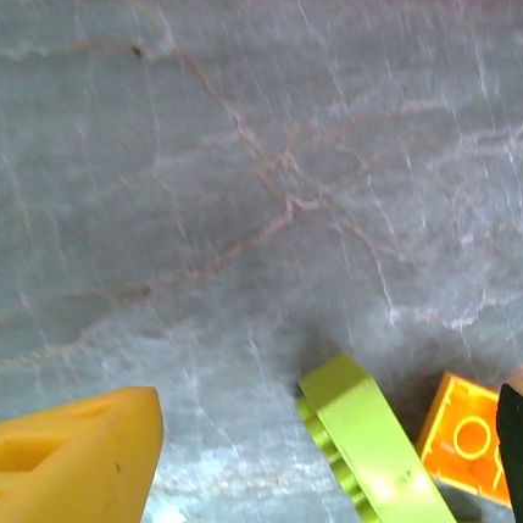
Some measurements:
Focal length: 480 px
If this photo were mirrored side-to-side, on which side of centre would the orange lego at (460, 438) be: right or left? -> left
Which has fewer pixel columns between it and the image's right edge: the lime green studded plastic brick at (345, 412) or the orange lego at (460, 438)? -> the orange lego
